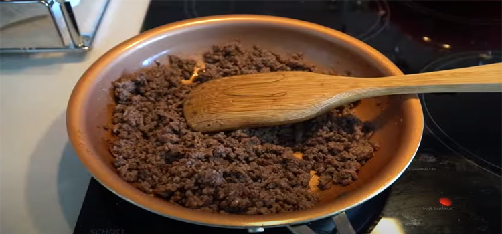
(1) How long would the pan rim seen at <203, 215> be if I held it up to a ruler?
Solution: roughly 28.0 cm
(2) From where this photo was taken, how far away is the pan rim seen at <203, 215>?
Solution: roughly 52.5 cm
